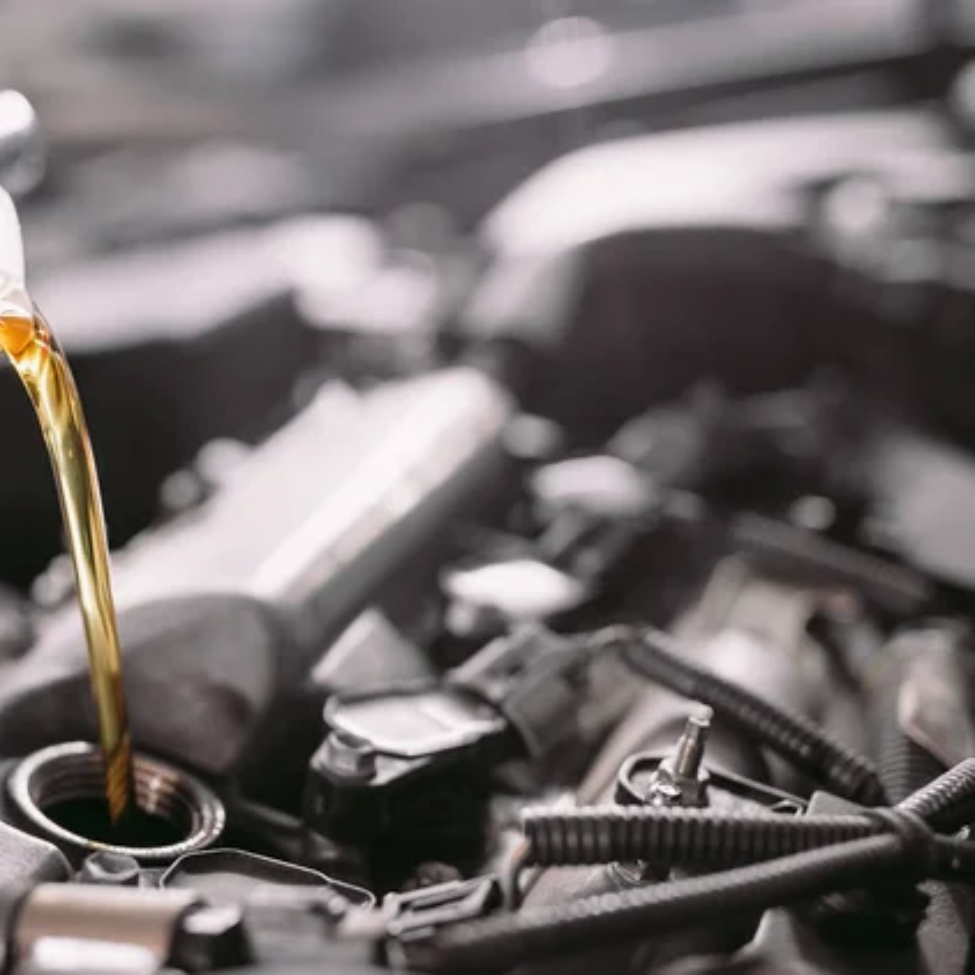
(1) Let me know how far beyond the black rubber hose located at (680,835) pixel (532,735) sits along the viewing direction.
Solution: 8.8 centimetres
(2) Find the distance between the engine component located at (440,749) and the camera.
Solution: 45.1 centimetres
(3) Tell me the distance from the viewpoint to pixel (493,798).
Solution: 47.9 centimetres
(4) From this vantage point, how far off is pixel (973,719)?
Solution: 49.7 centimetres
